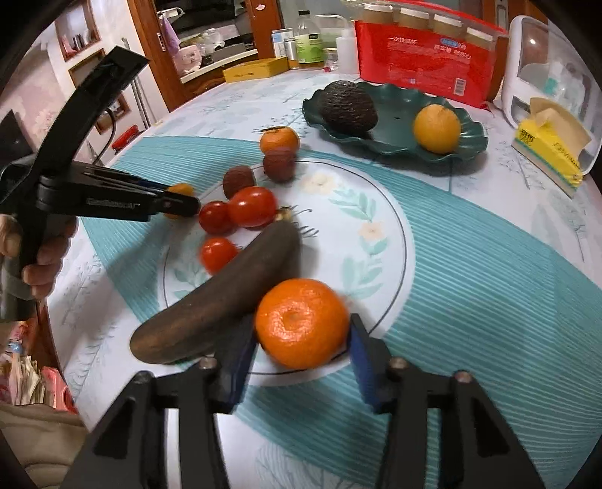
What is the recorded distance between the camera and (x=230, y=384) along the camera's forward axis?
0.221 ft

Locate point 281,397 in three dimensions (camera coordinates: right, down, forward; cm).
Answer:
(-1.1, 7.6, 11.0)

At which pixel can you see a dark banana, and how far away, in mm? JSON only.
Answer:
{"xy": [225, 296], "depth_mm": 113}

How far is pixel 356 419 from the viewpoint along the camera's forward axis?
3.85 inches

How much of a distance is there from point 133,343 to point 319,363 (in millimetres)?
113

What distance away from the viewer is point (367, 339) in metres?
0.093

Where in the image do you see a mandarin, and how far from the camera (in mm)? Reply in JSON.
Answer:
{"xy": [301, 320], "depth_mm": 96}

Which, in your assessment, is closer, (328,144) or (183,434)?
(183,434)

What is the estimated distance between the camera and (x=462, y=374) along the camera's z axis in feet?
0.204

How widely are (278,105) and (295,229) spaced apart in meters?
0.298

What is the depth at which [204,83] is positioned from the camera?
1070 mm

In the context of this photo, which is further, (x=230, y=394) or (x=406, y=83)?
(x=406, y=83)

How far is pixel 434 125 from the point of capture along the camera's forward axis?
16.7cm

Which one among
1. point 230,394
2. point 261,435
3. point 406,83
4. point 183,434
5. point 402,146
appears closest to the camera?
point 183,434

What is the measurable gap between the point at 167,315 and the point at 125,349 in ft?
0.259

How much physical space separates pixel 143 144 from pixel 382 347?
541mm

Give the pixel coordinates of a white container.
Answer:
(545, 56)

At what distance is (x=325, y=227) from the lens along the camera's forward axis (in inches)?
6.59

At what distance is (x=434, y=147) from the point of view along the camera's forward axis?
0.601 ft

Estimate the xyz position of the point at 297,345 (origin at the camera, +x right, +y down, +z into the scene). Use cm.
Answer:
(-0.2, 3.7, 9.2)
